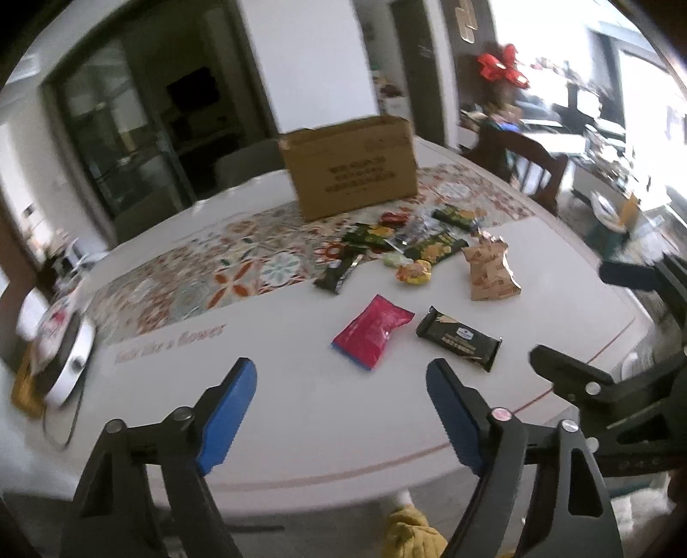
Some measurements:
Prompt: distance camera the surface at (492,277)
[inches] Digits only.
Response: 10.8

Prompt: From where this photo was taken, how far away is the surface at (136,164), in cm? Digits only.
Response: 124.3

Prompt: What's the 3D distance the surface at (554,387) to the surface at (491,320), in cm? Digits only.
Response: 18.2

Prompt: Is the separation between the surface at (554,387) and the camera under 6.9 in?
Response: Yes.

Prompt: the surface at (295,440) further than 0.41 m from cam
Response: No.

